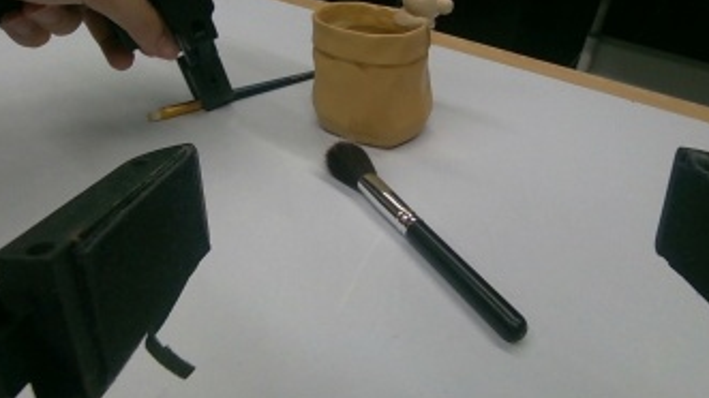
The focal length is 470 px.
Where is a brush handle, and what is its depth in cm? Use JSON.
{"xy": [495, 311], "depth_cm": 19.4}
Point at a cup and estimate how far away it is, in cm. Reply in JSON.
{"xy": [369, 52], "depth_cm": 27.9}
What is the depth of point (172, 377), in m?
0.171
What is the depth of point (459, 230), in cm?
25.2
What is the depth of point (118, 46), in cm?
28.9
